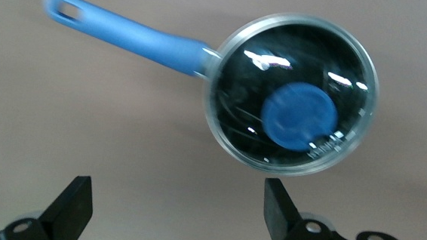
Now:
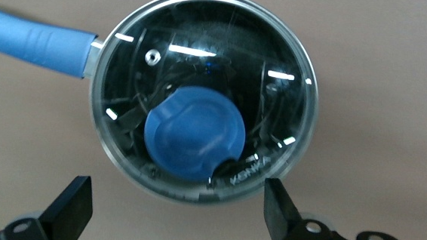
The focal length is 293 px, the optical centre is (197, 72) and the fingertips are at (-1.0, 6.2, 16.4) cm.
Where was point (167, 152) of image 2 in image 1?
[277, 129]
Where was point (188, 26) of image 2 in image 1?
[285, 39]
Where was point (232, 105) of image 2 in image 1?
[327, 95]
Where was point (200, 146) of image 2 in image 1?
[302, 124]
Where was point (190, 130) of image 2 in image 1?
[296, 113]
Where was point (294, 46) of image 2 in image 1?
[362, 57]
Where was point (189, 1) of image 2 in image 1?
[289, 21]
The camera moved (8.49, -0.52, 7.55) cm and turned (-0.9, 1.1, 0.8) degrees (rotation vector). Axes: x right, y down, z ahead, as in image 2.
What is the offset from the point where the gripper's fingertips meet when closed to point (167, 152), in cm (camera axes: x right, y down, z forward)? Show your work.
In image 1: (277, 129)
Lens distortion: small
With the camera's turn undone = (277, 129) rotated by (0.9, -1.1, -0.8) degrees = (272, 123)
Shift in x = 272 - 167 = 105 px
Pixels from centre = 272 - 197 = 75 px
Depth = (focal length × move right - pixels from centre × move ahead) / shift = (293 × 8.49 - 75 × 7.55) / 105 = (2487.57 - 566.25) / 105 = 1921.32 / 105 = 18.3 cm
Right of the camera = (x - centre x) × depth / focal length = (167 - 197) × 18.3 / 293 = -1.9 cm
Down from the camera = (y - centre y) × depth / focal length = (152 - 72) × 18.3 / 293 = 5.0 cm
Offset = (right, down, depth) - fingertips = (-1.9, 5.0, 18.3) - (-1.0, 6.2, 16.4) = (-0.9, -1.2, 1.9) cm
Between the fingers? no
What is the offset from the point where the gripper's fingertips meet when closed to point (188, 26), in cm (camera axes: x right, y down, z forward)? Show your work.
In image 1: (285, 39)
Lens distortion: small
With the camera's turn undone = (285, 39) rotated by (0.9, -1.1, -0.8) degrees = (279, 33)
Shift in x = 279 - 188 = 91 px
Pixels from centre = 279 - 197 = 82 px
Depth = (focal length × move right - pixels from centre × move ahead) / shift = (293 × 8.49 - 82 × 7.55) / 91 = (2487.57 - 619.1) / 91 = 1868.47 / 91 = 20.5 cm
Right of the camera = (x - centre x) × depth / focal length = (188 - 197) × 20.5 / 293 = -0.6 cm
Down from the camera = (y - centre y) × depth / focal length = (26 - 72) × 20.5 / 293 = -3.2 cm
Offset = (right, down, depth) - fingertips = (-0.6, -3.2, 20.5) - (-1.0, 6.2, 16.4) = (0.4, -9.4, 4.1) cm
Between the fingers? no
